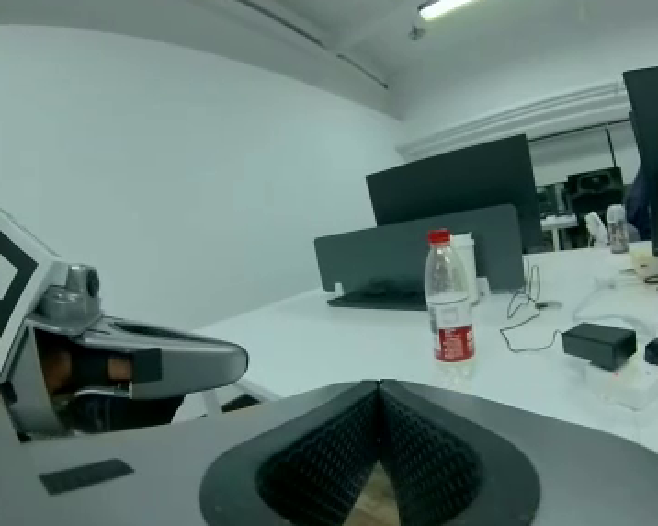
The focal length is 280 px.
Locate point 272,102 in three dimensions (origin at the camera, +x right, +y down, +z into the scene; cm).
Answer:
(-49.7, -129.3, 209.0)

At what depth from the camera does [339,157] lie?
2.531 m

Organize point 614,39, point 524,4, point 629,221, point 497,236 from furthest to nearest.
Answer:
point 524,4, point 614,39, point 629,221, point 497,236

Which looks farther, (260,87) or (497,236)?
(260,87)

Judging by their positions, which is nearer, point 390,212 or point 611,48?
point 390,212

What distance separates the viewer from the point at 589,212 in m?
1.815

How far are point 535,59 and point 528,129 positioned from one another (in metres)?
0.806

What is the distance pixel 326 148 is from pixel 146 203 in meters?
1.567

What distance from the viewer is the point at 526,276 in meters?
0.776

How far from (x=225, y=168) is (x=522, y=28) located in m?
3.394

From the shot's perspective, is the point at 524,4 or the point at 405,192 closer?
the point at 405,192

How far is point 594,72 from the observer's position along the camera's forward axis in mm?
1625

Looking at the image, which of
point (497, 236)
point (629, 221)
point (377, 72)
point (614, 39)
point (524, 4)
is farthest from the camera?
point (377, 72)

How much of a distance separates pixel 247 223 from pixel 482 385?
1.747 metres

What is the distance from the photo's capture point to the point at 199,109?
1.678m

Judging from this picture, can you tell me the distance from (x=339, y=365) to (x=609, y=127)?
374.8cm

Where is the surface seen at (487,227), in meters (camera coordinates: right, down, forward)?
(0.432, -0.096, 0.677)

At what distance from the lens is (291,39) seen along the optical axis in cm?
223.6

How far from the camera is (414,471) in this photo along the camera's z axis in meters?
0.077

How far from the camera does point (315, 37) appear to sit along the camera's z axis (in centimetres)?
246.4

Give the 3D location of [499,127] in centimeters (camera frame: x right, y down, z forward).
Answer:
(186.9, -153.0, 253.5)

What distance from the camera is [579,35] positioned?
5.221 feet

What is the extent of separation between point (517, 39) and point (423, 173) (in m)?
2.978
